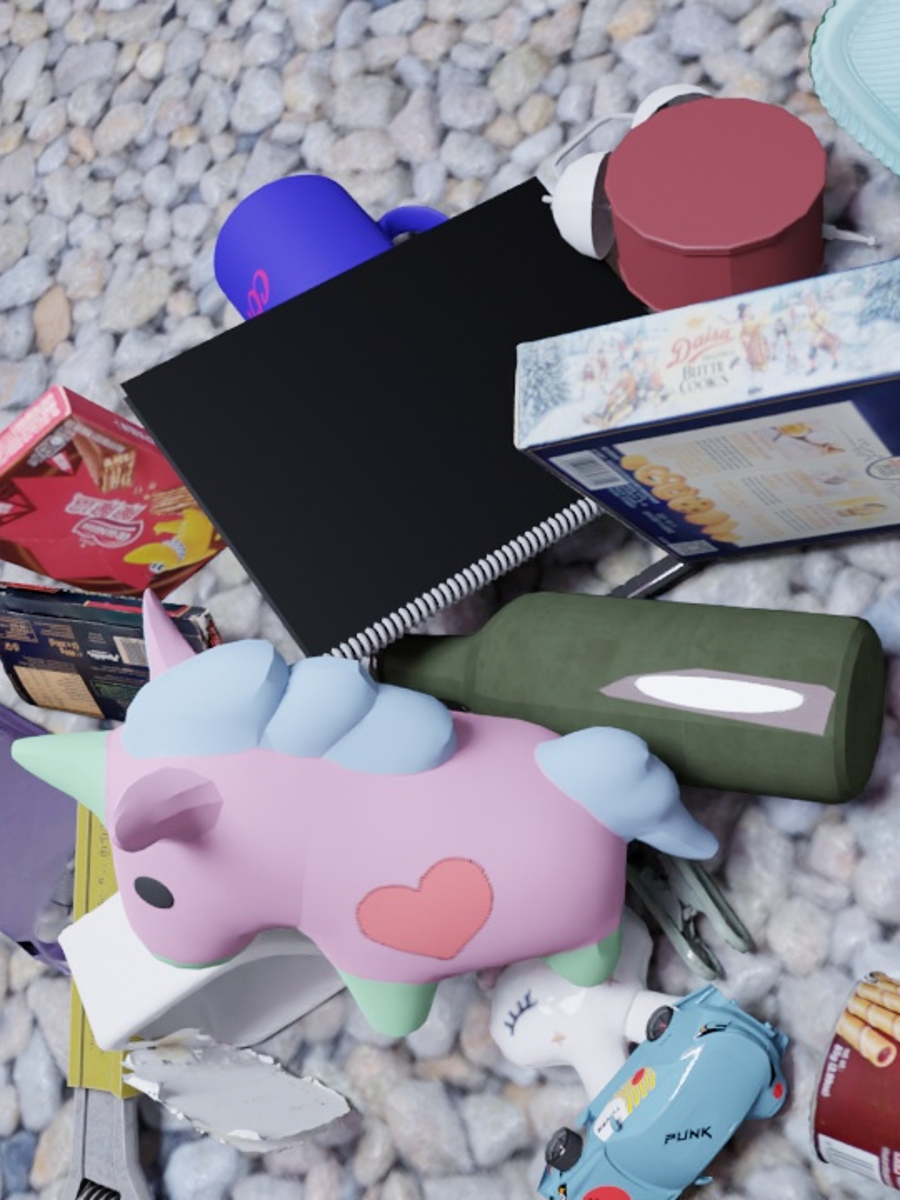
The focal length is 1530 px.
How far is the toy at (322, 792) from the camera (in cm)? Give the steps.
Edge pixels: (10, 748), (620, 921)
Physical size: about 22.4 cm
Apparent size = sqrt((620 - 10)^2 + (921 - 748)^2) = 634 px
Depth = focal length * physical size / apparent size = 1530 * 22.4 / 634 = 54.1 cm
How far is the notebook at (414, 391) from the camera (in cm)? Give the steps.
Edge pixels: (230, 551), (640, 300)
Physical size: about 20.0 cm
Apparent size = sqrt((640 - 230)^2 + (551 - 300)^2) = 481 px
Depth = focal length * physical size / apparent size = 1530 * 20.0 / 481 = 63.6 cm
